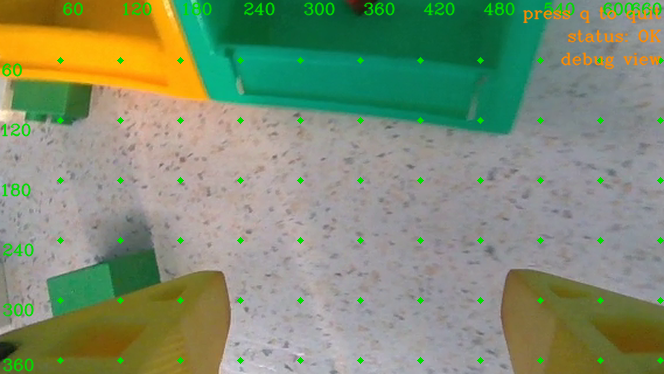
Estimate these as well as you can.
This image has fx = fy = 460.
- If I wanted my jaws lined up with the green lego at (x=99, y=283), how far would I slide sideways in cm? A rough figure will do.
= left 11
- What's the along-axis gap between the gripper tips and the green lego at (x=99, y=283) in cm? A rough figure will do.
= 7
